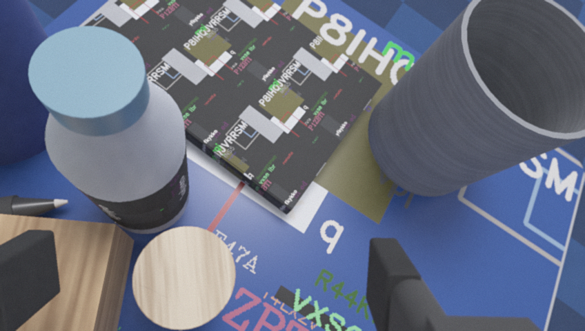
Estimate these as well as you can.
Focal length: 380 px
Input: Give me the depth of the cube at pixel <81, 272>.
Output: ~16.5 cm
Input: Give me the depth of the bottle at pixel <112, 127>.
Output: ~11.3 cm
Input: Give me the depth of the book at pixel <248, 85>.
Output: ~25.9 cm
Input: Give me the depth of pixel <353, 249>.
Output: ~25.5 cm
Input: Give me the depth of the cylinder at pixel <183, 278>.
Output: ~15.2 cm
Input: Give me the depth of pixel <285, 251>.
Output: ~24.4 cm
